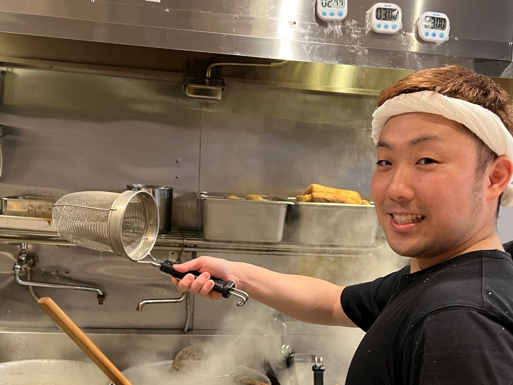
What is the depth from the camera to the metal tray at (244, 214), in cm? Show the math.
Edges: (201, 215), (285, 222)
Actual size across the view ~ 32.1 cm
Size in the image = sqrt((285 - 201)**2 + (222 - 215)**2) = 84 px
Focal length ~ 540 px
Distance from the camera = focal length * actual size / size in the image = 540 * 32.1 / 84 = 206.4 cm
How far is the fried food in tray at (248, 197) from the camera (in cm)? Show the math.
Edges: (225, 196), (266, 198)
Actual size across the view ~ 16.4 cm
Size in the image = sqrt((266 - 225)**2 + (198 - 196)**2) = 41 px
Distance from the camera = focal length * actual size / size in the image = 540 * 16.4 / 41 = 216.0 cm
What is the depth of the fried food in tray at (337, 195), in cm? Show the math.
Edges: (295, 199), (369, 202)
Actual size across the view ~ 30.0 cm
Size in the image = sqrt((369 - 295)**2 + (202 - 199)**2) = 74 px
Distance from the camera = focal length * actual size / size in the image = 540 * 30.0 / 74 = 218.9 cm
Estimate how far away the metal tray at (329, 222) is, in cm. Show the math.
Edges: (285, 222), (377, 226)
Actual size across the view ~ 36.8 cm
Size in the image = sqrt((377 - 285)**2 + (226 - 222)**2) = 92 px
Distance from the camera = focal length * actual size / size in the image = 540 * 36.8 / 92 = 216.0 cm
